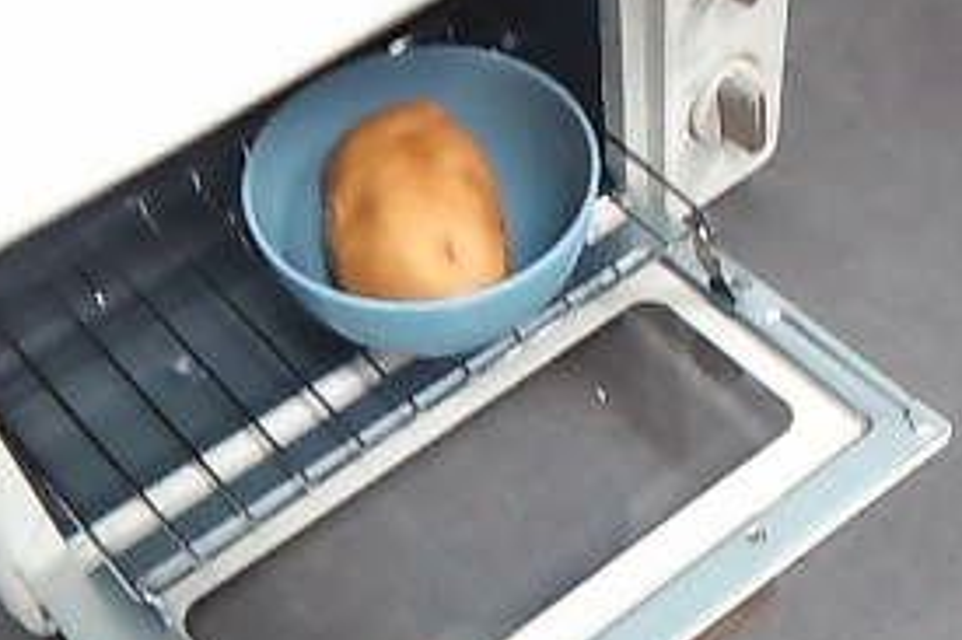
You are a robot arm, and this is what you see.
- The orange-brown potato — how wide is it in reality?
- 2.5 in
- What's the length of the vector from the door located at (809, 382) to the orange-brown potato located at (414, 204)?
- 6.3 in
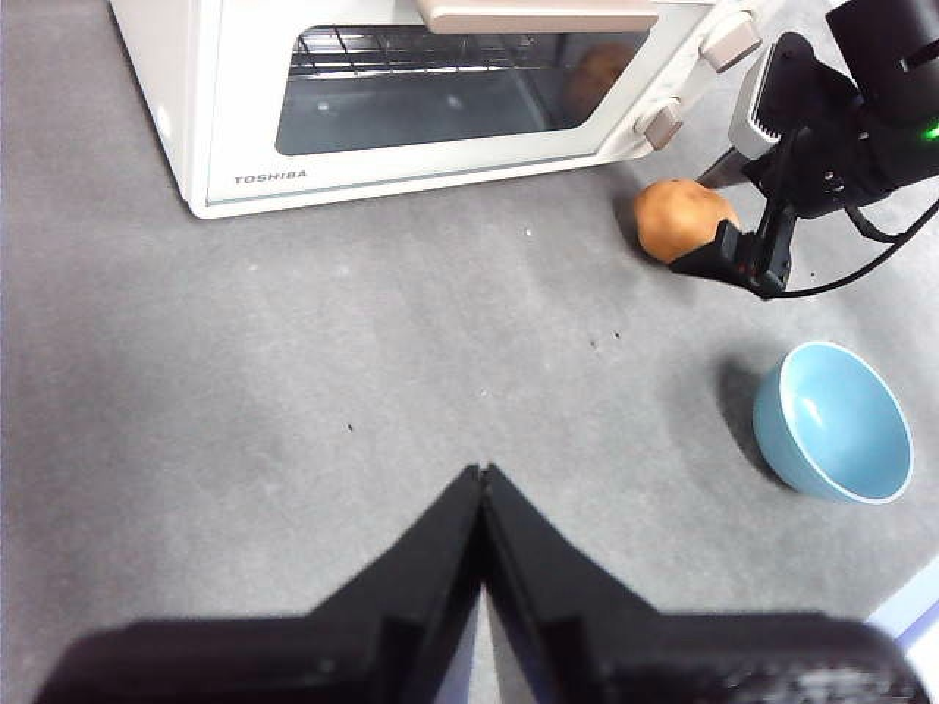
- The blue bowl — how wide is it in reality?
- 4.5 in
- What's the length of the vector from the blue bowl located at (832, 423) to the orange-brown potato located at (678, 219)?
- 7.9 in
